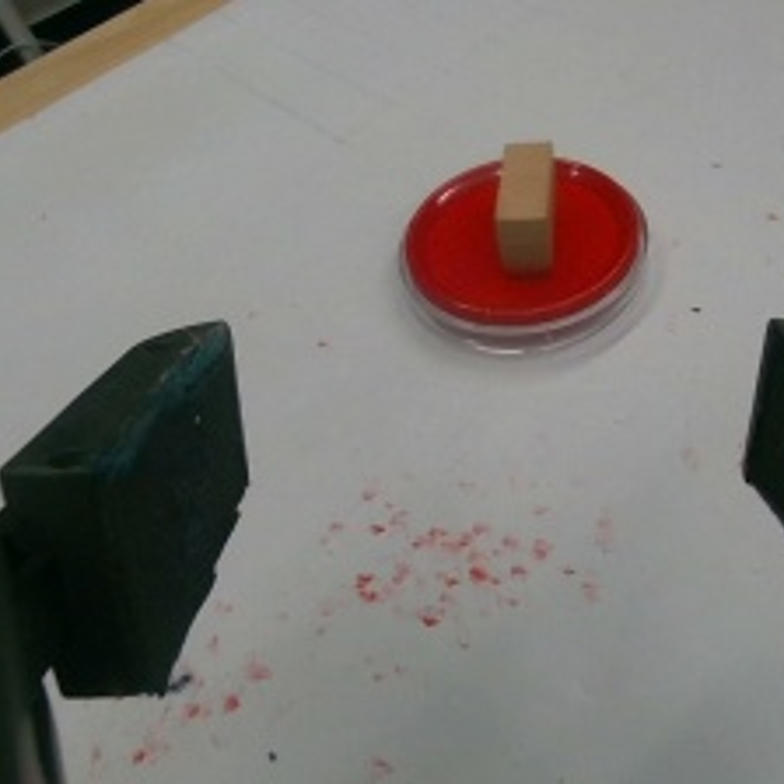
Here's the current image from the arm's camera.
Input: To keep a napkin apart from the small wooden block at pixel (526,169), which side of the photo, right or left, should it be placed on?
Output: Left.
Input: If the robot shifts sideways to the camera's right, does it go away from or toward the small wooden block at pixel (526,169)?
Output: Toward.
